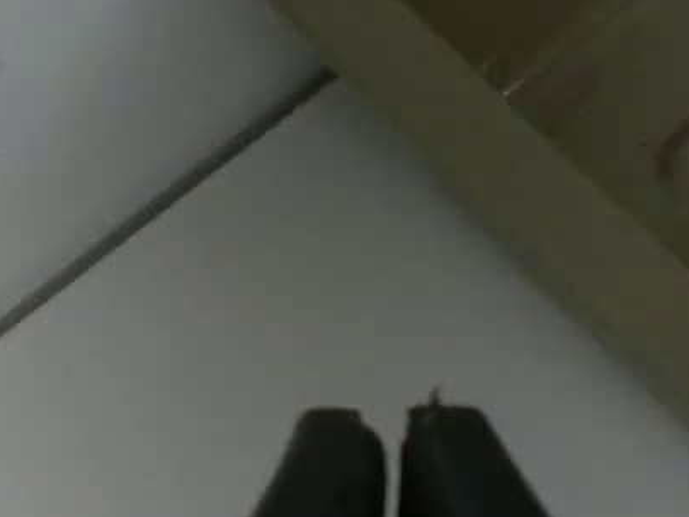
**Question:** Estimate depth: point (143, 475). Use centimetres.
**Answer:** 29 cm.

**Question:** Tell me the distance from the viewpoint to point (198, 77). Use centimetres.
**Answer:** 28 cm.

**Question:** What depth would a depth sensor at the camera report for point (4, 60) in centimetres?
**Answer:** 23 cm.

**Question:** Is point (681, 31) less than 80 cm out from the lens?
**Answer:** Yes.

